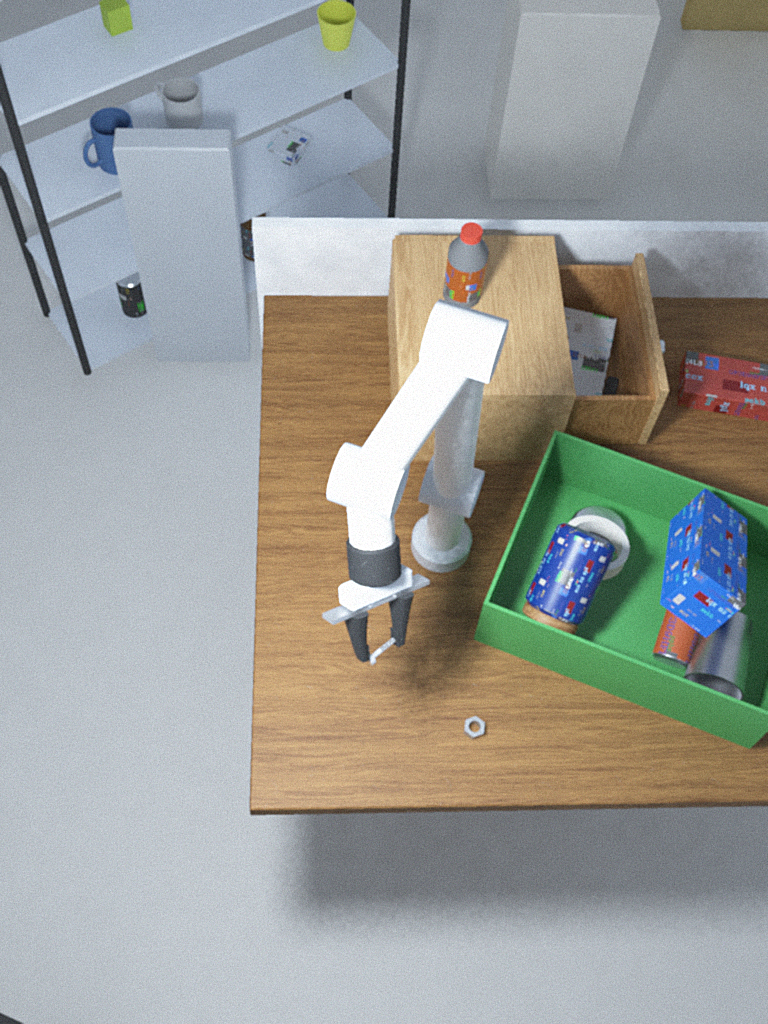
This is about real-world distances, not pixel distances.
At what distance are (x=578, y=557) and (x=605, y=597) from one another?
169 millimetres

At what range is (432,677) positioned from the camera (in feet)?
5.225

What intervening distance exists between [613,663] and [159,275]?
4.712 feet

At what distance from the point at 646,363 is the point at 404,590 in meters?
0.626

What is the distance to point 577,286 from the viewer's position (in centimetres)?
183.4

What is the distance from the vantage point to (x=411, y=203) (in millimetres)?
3040

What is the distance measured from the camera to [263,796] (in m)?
1.501

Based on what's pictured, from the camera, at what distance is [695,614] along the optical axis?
145.2 cm

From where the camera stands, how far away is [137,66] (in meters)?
2.163

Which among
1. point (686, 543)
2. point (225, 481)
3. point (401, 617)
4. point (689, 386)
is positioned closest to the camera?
point (401, 617)

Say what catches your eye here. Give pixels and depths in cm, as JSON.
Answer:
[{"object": "bottle", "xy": [466, 266], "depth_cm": 161.5}, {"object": "box", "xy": [705, 563], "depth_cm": 143.9}]

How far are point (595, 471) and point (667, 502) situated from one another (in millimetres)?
114

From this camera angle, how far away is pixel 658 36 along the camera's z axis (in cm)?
341.2

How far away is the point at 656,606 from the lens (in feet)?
5.439

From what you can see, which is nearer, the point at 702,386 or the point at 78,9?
the point at 702,386

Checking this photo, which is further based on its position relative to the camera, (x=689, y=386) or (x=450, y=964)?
(x=450, y=964)

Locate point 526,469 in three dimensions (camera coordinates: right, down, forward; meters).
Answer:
(0.218, -0.065, 1.766)

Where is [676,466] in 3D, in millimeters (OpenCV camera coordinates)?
(452, -70, 1781)
